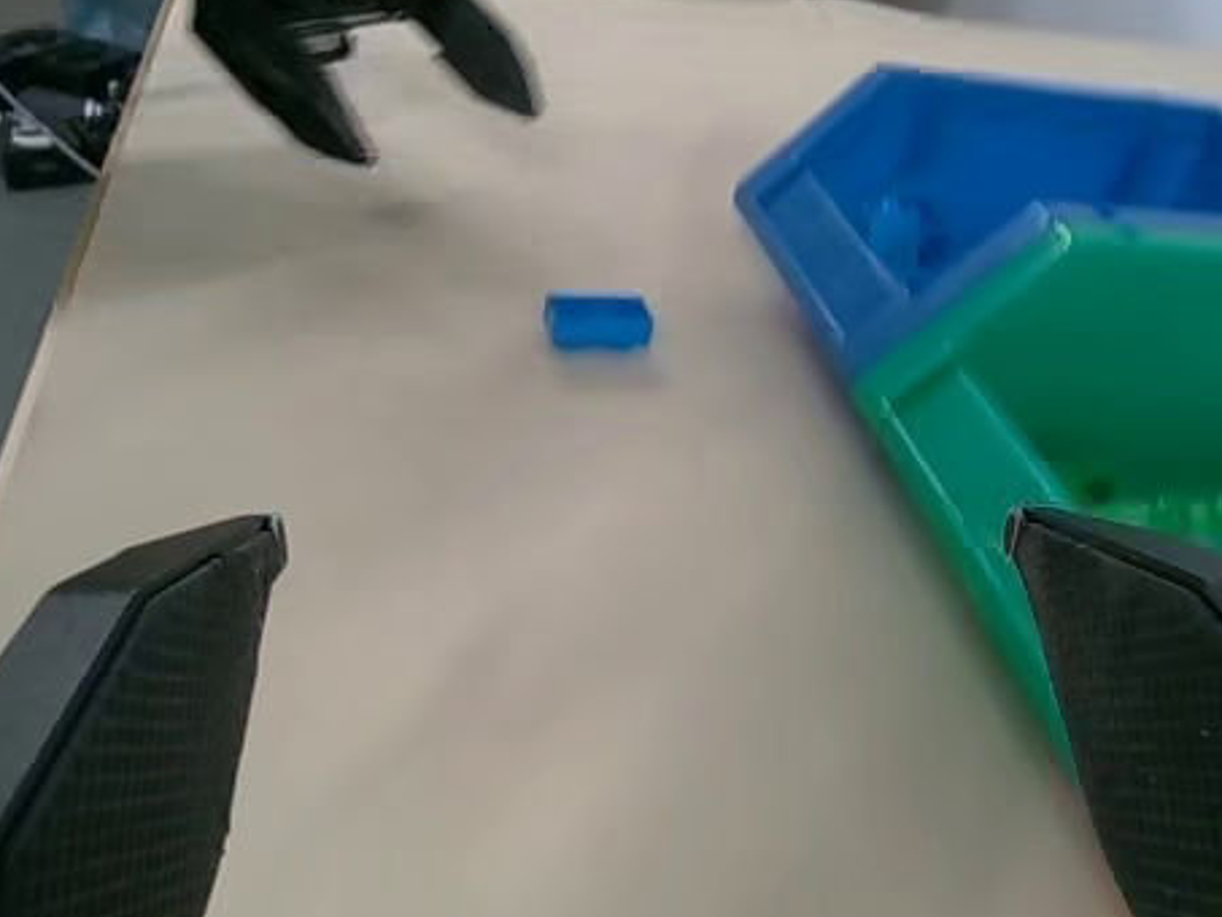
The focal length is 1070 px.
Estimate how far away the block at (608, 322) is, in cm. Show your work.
Physical span ≈ 3.2 cm
Edges: (546, 322), (654, 322)
Span in the image = 654 - 546 = 108 px
Distance from the camera = focal length * physical span / span in the image = 1070 * 3.2 / 108 = 31.7 cm
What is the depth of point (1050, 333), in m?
0.26
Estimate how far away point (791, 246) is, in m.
0.33
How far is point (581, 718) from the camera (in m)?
0.21
